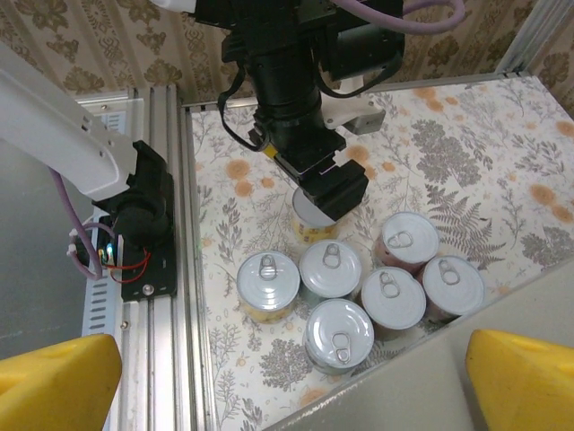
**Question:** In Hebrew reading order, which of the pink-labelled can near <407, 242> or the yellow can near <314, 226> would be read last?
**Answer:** The yellow can

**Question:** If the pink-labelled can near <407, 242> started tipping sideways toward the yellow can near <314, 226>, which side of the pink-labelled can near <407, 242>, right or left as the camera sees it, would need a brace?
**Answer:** Left

